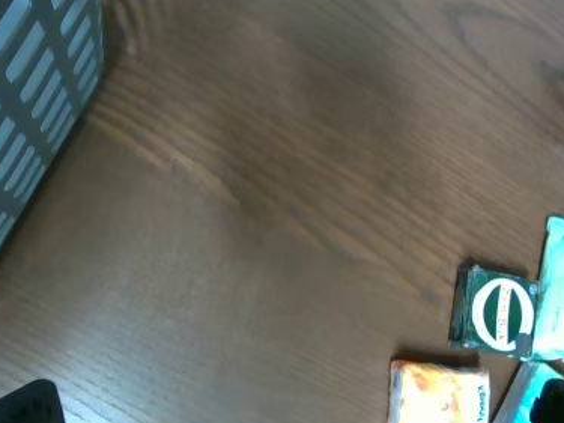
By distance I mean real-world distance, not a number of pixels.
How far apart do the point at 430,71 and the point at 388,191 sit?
0.389 feet

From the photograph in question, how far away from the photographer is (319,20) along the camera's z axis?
1.368 ft

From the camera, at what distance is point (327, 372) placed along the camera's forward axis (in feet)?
1.189

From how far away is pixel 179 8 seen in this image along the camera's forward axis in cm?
39.3

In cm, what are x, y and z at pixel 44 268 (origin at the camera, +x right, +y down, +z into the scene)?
(-16.3, 4.0, 33.7)

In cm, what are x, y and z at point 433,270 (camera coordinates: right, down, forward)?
(12.5, 4.8, 39.6)

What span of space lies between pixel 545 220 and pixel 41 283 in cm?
41.1

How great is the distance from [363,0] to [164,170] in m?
0.228

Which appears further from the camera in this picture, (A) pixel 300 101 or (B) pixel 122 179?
(A) pixel 300 101

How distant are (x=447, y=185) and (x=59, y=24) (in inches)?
12.16

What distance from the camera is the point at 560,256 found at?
0.401m

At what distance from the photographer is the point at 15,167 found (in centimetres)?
27.7

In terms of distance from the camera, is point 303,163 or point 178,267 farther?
point 303,163

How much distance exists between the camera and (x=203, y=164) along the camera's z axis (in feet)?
1.224

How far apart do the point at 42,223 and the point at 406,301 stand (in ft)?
0.910

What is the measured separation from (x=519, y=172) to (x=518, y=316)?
0.433 feet

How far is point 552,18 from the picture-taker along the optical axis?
470 mm

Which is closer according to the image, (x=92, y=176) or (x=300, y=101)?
(x=92, y=176)

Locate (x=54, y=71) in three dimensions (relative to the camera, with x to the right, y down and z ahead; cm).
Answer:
(-12.1, -7.4, 26.6)

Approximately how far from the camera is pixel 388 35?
428mm

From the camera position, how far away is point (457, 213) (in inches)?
16.15
